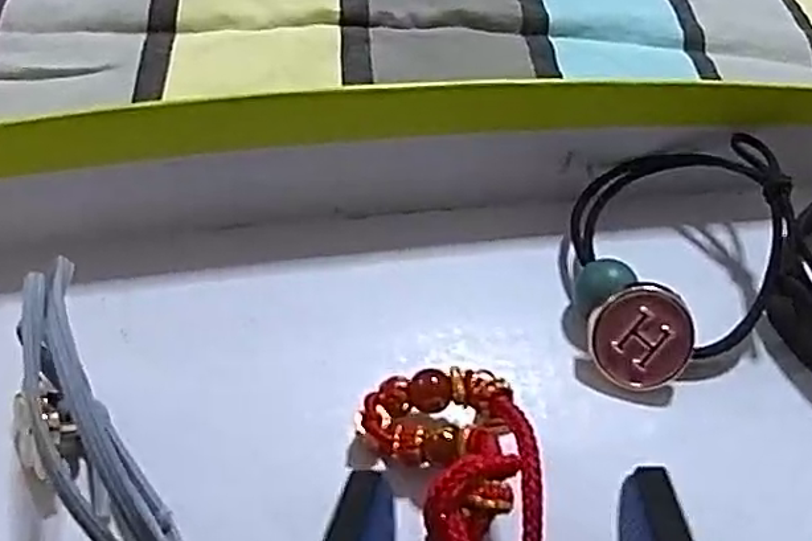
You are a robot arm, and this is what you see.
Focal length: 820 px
To fix the centring error on the pink charm, should the camera be rotated left or right? Answer: right
If this photo were rotated 90 degrees clockwise, would the pink charm end up nearer the top or bottom? Answer: bottom
